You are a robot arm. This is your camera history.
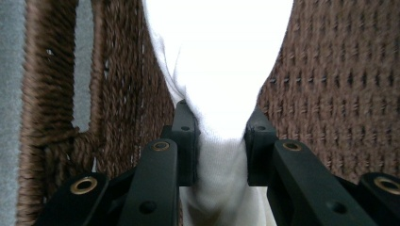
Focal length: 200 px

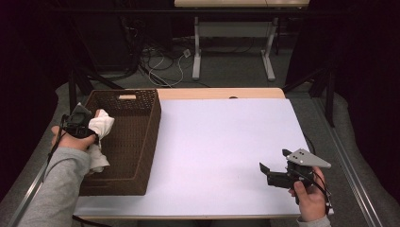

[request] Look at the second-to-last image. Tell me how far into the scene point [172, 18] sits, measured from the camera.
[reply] The camera is 89 millimeters from point [172, 18].
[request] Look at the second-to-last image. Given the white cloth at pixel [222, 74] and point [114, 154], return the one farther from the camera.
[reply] Point [114, 154], it's more distant.
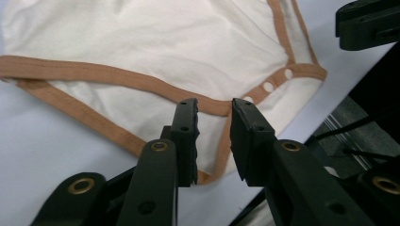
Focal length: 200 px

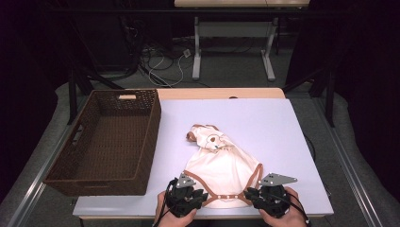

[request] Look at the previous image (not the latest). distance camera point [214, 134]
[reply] The depth is 136 millimeters.
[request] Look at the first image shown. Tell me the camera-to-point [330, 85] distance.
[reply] The camera is 188 millimeters from point [330, 85].
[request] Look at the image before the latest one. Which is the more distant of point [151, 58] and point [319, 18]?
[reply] Point [319, 18], by depth.
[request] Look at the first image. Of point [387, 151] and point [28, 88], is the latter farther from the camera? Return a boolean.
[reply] false
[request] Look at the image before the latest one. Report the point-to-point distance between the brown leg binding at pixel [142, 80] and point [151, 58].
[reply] My estimate is 22 millimeters.
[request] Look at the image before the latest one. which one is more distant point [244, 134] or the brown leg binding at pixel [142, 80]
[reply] the brown leg binding at pixel [142, 80]
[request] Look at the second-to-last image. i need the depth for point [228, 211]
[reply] Depth: 122 millimeters.
